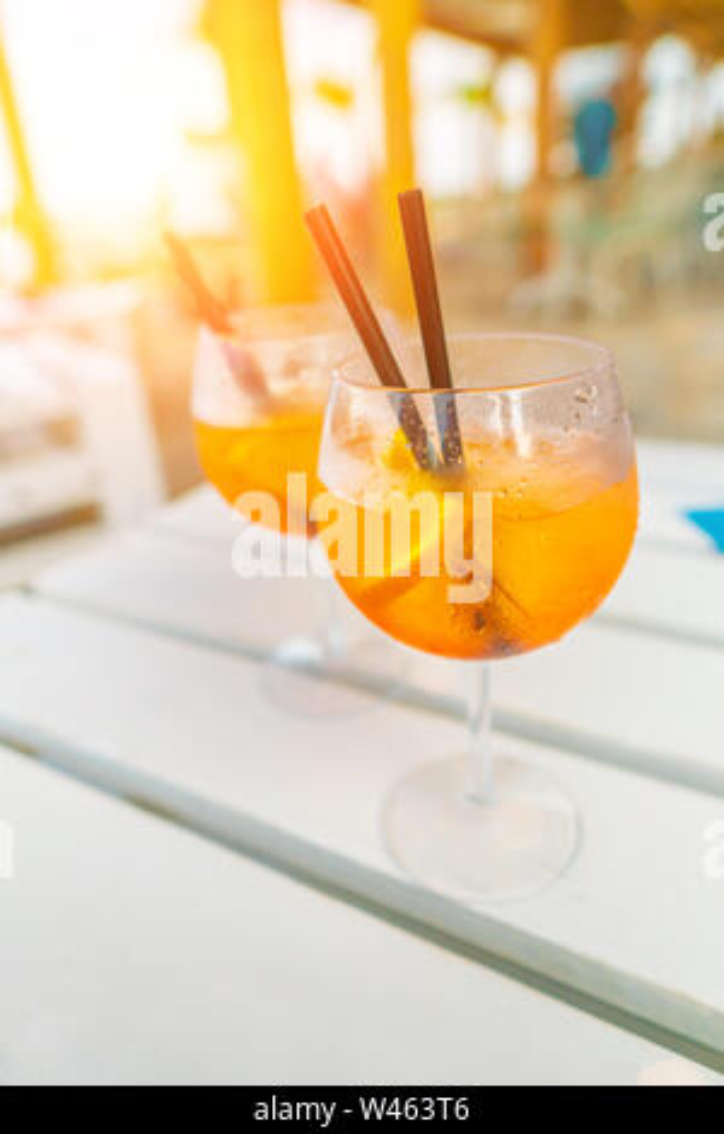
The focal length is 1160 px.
nearer the camera? the black drinking straw located at <430, 324> or the wine glass stem located at <481, 737>
(1) the wine glass stem
(2) the black drinking straw
(2)

Which is farther out, the orange cocktail drink located at <481, 568> or the glass foot base located at <481, 831>?
(1) the orange cocktail drink
(2) the glass foot base
(2)

Of point <273, 908> and the second cocktail glass located at <261, 464>, which has the smaller depth?
(1) the second cocktail glass located at <261, 464>
(2) point <273, 908>
(2)

Need depth of point <184, 879> from the camera.
(1) 14.3 cm
(2) 24.7 cm
(3) 42.6 cm
(4) 73.4 cm
(3)

Estimate how far from the lens point <708, 599> is.
(1) 59.2 cm
(2) 104.4 cm
(1)

What is the distance between the orange cocktail drink located at <481, 568> and the glass foot base located at <481, 831>, measured point to point?
(1) 12.3 cm
(2) 21.3 cm
(3) 4.1 cm
(4) 7.1 cm
(1)

